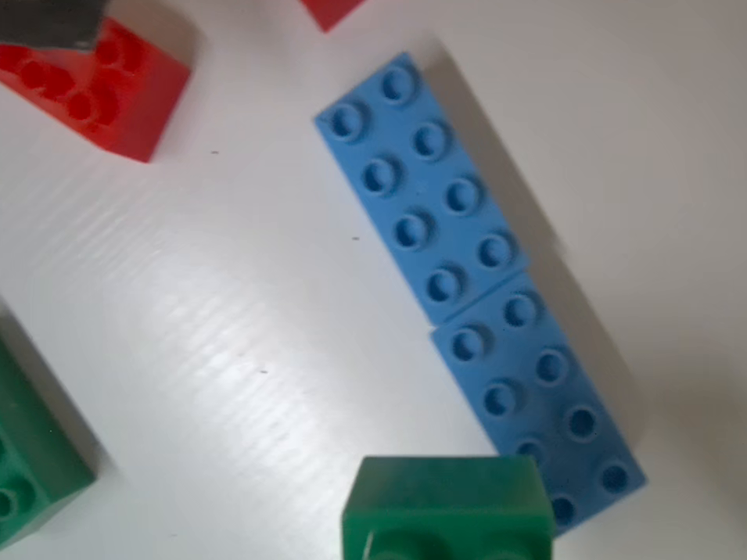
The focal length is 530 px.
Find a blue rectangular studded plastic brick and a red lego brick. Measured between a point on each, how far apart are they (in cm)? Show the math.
Blue rectangular studded plastic brick: pixel (389, 134), depth ≈ 14.2 cm
Red lego brick: pixel (112, 92), depth ≈ 14.8 cm
Gap across the image ≈ 8.0 cm
Depth gap = 14.8 - 14.2 = 0.6 cm
Total distance = √(gap across the image² + depth gap²) = √(8.0² + 0.6²) = 8.0 cm
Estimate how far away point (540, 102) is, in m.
0.16
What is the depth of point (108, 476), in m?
0.17
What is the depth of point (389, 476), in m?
0.09
